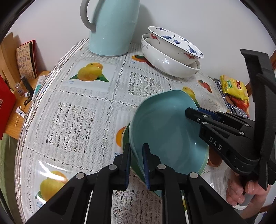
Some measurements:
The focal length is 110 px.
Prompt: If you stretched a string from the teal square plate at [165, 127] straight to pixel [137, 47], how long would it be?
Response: 313 mm.

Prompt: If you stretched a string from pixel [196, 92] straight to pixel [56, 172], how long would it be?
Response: 374 mm.

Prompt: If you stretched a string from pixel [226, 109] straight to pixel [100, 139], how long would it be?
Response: 440 mm.

